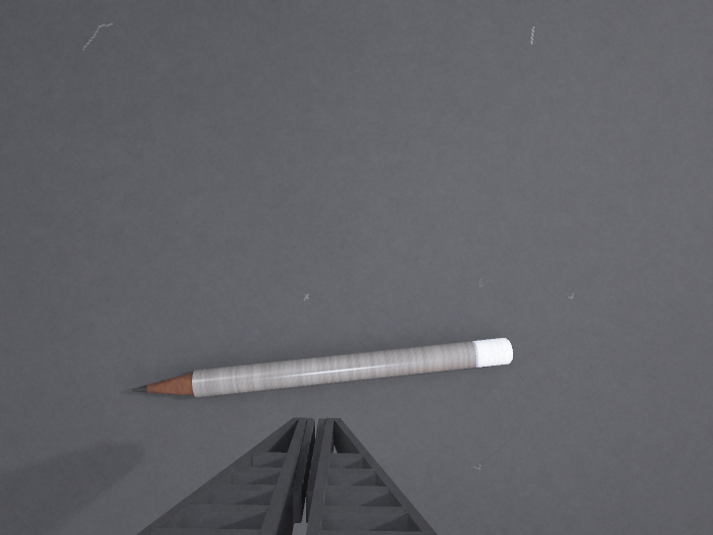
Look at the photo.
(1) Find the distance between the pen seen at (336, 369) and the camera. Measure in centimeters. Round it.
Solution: about 20 cm
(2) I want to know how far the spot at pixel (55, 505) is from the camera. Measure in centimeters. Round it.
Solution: about 21 cm
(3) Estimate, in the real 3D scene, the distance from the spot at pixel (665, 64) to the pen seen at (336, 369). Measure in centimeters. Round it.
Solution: about 17 cm
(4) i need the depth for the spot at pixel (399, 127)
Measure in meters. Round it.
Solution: about 0.20 m
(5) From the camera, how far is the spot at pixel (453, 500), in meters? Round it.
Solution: about 0.22 m
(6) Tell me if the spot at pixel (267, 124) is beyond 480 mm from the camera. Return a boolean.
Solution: false
